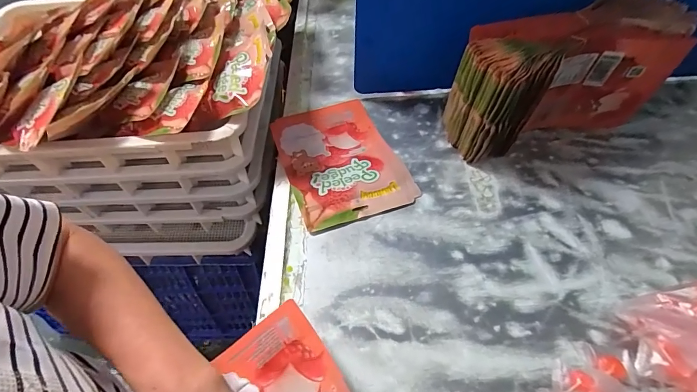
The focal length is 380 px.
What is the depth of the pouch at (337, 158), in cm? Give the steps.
Edges: (297, 200), (406, 167)
True size ≈ 17.6 cm
Apparent size = sqrt((406 - 297)^2 + (200 - 167)^2) = 114 px
Distance = focal length * true size / apparent size = 380 * 17.6 / 114 = 58.7 cm
